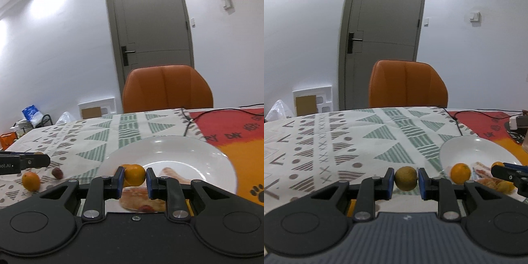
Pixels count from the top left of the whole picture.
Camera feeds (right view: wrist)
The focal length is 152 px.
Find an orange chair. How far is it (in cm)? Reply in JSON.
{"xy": [407, 85], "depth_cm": 80.5}
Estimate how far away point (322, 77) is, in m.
1.32
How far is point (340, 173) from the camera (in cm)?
23.9
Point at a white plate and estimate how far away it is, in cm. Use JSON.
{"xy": [473, 146], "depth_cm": 33.4}
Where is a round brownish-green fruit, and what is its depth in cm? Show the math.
Position in the image: (405, 178)
Endpoints: (406, 166), (406, 191)
Apparent size = 191 - 166 = 25 px
Physical size: about 2.3 cm
Depth = focal length * physical size / apparent size = 152 * 2.3 / 25 = 14.0 cm
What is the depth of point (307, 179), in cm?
21.0
